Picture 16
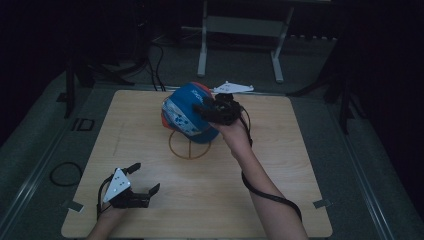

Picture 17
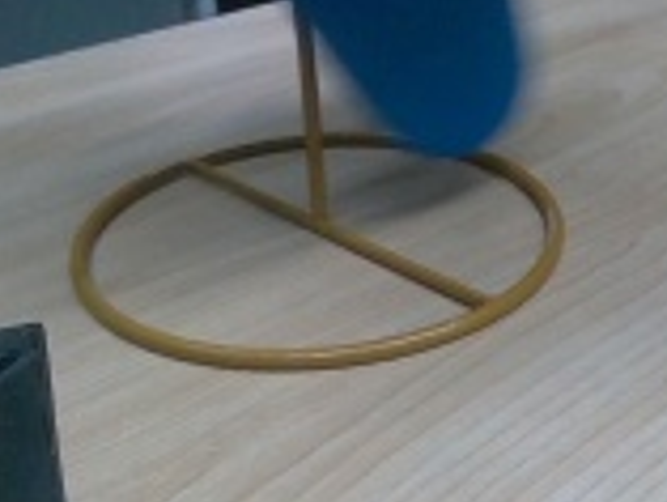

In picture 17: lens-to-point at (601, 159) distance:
35.2cm
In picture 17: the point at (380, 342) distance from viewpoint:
24.7cm
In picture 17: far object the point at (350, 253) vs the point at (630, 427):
the point at (350, 253)
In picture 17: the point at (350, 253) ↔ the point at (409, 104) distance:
5.3cm
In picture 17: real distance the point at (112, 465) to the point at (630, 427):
12.3cm
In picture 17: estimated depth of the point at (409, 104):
30.6cm
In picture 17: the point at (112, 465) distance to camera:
21.7cm
